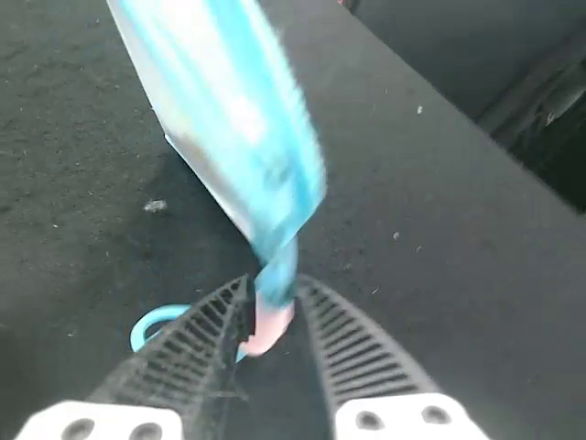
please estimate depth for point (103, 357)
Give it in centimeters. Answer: ~22.9 cm
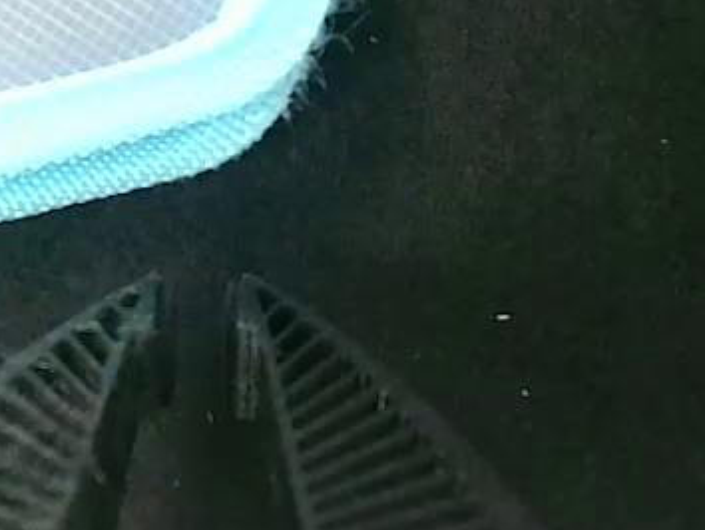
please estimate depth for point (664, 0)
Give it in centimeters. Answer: ~16.2 cm
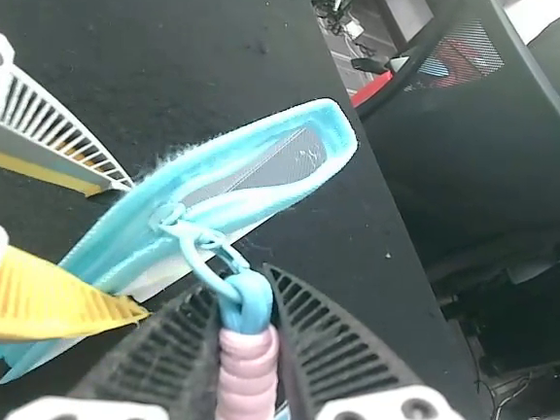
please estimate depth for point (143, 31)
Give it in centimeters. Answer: ~46.2 cm
